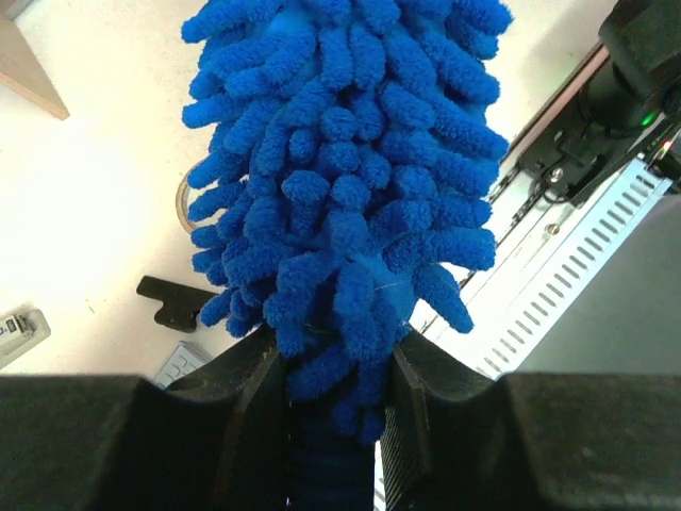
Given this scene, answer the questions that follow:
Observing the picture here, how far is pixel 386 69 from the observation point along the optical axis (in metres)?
0.106

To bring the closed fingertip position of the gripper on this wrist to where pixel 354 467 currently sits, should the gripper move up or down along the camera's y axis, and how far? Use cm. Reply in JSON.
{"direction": "down", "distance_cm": 3.9}

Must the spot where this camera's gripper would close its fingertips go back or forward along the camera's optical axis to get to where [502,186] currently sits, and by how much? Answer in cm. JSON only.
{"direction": "forward", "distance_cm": 24.8}

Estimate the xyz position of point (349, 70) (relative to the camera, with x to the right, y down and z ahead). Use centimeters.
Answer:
(0.2, -4.5, 10.2)

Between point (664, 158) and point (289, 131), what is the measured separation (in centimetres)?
41.8

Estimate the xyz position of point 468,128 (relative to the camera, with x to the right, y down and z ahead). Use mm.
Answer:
(33, -32, 107)

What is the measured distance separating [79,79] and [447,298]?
529 mm

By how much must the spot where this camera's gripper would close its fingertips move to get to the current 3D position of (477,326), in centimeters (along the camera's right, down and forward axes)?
(12.6, 4.7, 22.9)

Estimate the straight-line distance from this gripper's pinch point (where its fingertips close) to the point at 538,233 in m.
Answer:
0.302

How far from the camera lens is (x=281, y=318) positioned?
4.26 inches

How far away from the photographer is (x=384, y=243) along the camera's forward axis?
0.109m

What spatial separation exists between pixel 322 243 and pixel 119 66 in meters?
0.483

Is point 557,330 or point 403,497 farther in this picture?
point 557,330

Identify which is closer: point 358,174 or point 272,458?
point 272,458

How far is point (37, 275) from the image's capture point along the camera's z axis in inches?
17.38

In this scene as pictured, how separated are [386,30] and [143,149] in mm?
416

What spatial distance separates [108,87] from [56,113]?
6.1 cm

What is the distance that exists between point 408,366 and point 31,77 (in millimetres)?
534

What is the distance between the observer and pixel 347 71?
0.334 feet

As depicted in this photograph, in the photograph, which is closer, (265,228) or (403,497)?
(403,497)

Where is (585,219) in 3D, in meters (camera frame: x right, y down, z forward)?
(0.225, -0.032, 0.382)

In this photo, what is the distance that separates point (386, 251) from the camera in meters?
0.112

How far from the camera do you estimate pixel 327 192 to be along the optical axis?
0.106 meters

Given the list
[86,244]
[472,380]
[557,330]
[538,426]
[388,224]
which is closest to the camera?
[538,426]

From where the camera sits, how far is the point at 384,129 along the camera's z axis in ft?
0.351

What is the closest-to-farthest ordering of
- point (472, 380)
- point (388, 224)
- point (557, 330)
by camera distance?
point (472, 380) < point (388, 224) < point (557, 330)

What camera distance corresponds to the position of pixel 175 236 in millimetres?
429
